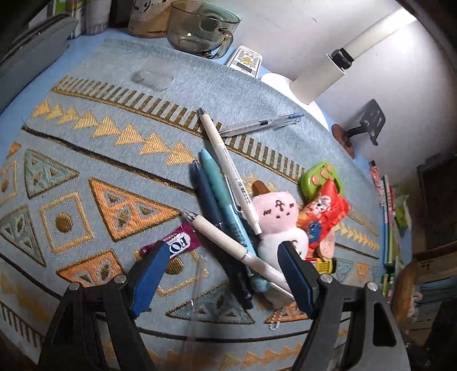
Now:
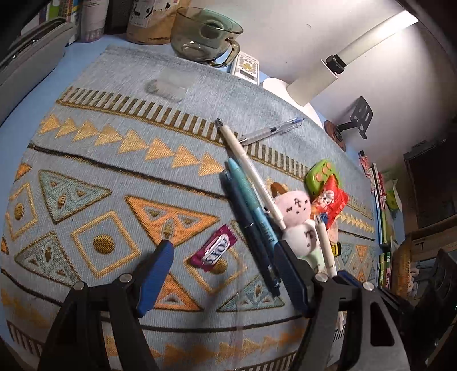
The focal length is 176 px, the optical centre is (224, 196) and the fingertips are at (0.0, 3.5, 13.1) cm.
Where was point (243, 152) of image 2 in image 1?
[219, 142]
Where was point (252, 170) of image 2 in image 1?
[228, 162]
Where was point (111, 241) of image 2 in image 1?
[70, 221]
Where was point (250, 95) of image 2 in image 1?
[243, 87]
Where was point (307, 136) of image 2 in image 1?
[307, 134]
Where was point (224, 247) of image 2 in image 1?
[181, 247]
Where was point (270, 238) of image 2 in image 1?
[241, 242]
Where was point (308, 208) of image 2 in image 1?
[294, 214]
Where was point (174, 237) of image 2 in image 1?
[128, 226]
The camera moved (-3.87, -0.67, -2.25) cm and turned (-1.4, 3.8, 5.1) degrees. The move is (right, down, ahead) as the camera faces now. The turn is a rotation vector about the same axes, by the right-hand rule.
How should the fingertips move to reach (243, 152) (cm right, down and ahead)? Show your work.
Match in image 1: (219, 142)
Lens distortion: small
Without the rotation = (219, 142) rotated by (1.4, -3.8, -5.1) degrees = (202, 138)
Shift in x = 202 − 243 = -41 px
Pixels from centre = 202 − 224 = -22 px
Depth = (focal length × move right − pixels from centre × move ahead) ÷ shift = (176 × (-3.87) − (-22) × (-2.25)) ÷ (-41) = (-681.12 − 49.5) ÷ (-41) = -730.62 ÷ (-41) = 17.8 cm
Right of the camera = (x − centre x) × depth ÷ focal length = (243 − 224) × 17.8 ÷ 176 = 1.9 cm
Down from the camera = (y − centre y) × depth ÷ focal length = (152 − 196) × 17.8 ÷ 176 = -4.5 cm
Offset = (right, down, depth) − fingertips = (1.9, -4.5, 17.8) − (0.0, 3.5, 13.1) = (1.9, -8.0, 4.7) cm
Would the fingertips close on that exact spot? no
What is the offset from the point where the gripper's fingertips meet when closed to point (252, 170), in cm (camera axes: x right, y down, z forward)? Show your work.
Match in image 1: (228, 162)
Lens distortion: small
Without the rotation = (228, 162) rotated by (1.4, -3.8, -5.1) degrees = (213, 158)
Shift in x = 213 − 252 = -39 px
Pixels from centre = 213 − 224 = -11 px
Depth = (focal length × move right − pixels from centre × move ahead) ÷ shift = (176 × (-3.87) − (-11) × (-2.25)) ÷ (-39) = (-681.12 − 24.75) ÷ (-39) = -705.87 ÷ (-39) = 18.1 cm
Right of the camera ≈ 3.0 cm
Down from the camera ≈ -2.8 cm
Offset = (right, down, depth) − fingertips = (3.0, -2.8, 18.1) − (0.0, 3.5, 13.1) = (3.0, -6.3, 5.0) cm
Would the fingertips close on that exact spot? no
